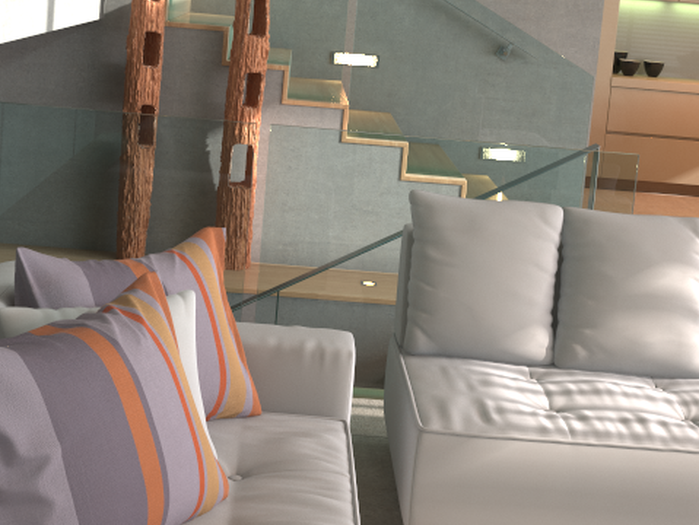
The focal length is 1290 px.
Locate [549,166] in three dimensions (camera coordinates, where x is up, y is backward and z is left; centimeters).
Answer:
(34, -462, -72)

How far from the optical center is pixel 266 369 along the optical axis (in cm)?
337

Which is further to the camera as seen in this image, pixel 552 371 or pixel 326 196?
pixel 326 196

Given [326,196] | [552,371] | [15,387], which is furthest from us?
[326,196]

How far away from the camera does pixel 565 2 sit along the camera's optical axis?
311 inches

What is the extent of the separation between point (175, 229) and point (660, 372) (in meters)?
1.75

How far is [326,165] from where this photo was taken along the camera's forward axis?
181 inches

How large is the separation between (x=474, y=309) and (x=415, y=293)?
19 centimetres

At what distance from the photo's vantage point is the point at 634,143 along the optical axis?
401 inches

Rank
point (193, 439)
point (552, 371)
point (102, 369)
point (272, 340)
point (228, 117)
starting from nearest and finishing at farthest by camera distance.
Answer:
point (102, 369) → point (193, 439) → point (272, 340) → point (552, 371) → point (228, 117)

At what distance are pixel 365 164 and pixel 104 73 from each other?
2.39 meters

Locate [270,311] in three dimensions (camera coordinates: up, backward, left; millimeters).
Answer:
(-173, -4711, 285)

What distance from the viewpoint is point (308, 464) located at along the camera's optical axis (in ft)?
9.95

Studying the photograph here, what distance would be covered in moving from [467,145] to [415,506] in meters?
1.61

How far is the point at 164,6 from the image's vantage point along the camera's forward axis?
253 inches

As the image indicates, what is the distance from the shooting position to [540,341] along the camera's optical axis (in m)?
4.00

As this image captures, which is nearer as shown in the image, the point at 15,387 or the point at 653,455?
the point at 15,387

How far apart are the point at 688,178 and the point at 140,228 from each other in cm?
663

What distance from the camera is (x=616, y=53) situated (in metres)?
10.4

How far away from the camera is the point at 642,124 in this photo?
1015cm

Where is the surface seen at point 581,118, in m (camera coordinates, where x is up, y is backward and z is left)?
(0.75, -6.73, -1.22)

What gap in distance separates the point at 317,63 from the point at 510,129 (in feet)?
3.50

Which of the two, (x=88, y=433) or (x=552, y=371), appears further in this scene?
(x=552, y=371)
